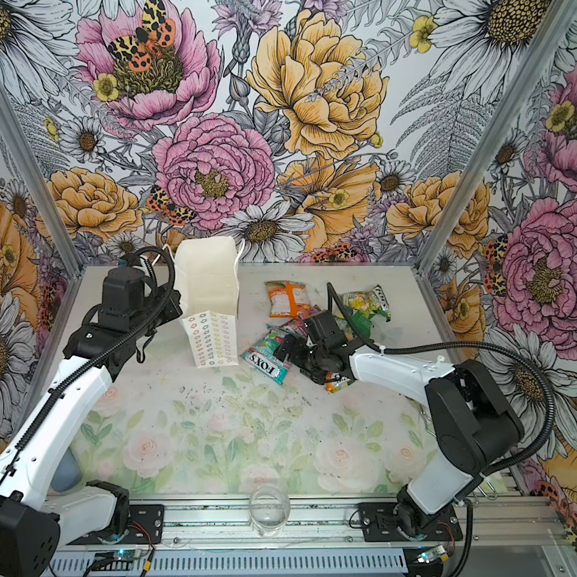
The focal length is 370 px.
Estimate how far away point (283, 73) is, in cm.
83.6
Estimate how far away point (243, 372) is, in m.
0.983
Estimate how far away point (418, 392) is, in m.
0.541
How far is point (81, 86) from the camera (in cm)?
84.8
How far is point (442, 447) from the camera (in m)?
0.510
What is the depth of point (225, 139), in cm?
94.7
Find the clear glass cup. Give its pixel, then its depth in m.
(269, 502), 0.786 m
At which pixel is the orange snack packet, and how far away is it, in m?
(287, 298), 1.111 m
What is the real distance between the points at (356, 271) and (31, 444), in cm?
107.9
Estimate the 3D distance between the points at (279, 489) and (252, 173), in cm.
80.0
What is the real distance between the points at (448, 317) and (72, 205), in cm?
121.1
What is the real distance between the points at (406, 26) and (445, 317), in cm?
80.5
